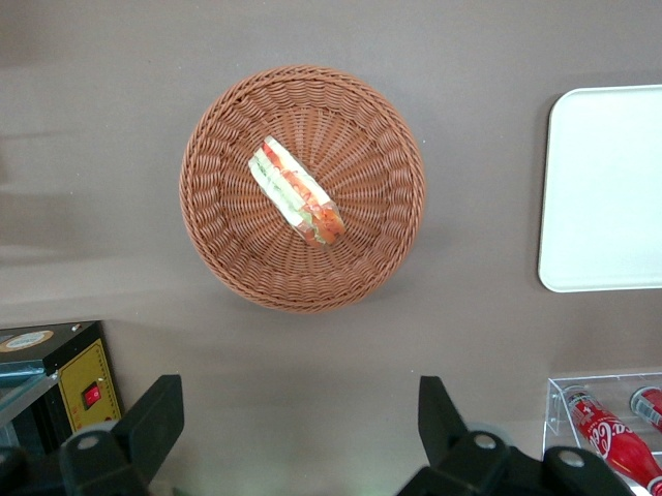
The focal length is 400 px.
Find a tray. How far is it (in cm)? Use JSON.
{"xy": [604, 186], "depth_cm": 52.4}
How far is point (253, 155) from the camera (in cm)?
49.4
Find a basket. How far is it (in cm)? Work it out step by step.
Pixel: (222, 258)
Edge pixels: (179, 189), (424, 189)
Size in pixels = 424 - 179 = 245 px
Real size: about 29.0 cm
Depth = focal length * real size / size in pixels = 400 * 29.0 / 245 = 47.3 cm
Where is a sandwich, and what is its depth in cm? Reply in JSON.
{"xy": [296, 191], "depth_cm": 42.4}
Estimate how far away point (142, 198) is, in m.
0.533
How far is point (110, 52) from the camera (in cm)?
49.1
